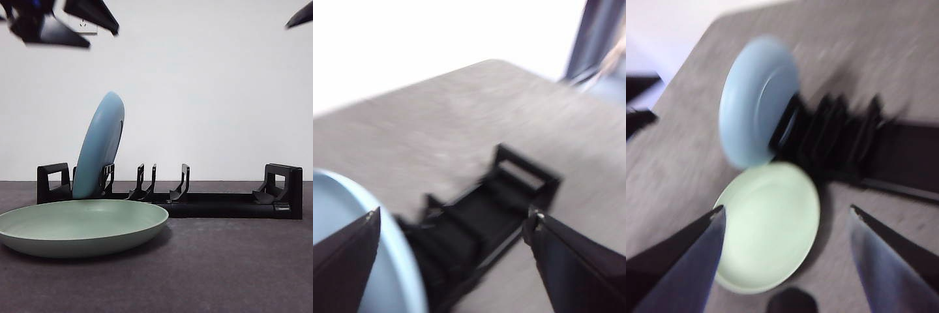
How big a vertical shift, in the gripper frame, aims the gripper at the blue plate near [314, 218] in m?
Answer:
Down 0.095 meters
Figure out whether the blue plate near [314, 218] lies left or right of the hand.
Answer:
Left
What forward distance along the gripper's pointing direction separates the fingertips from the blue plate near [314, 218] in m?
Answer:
Roughly 0.150 meters
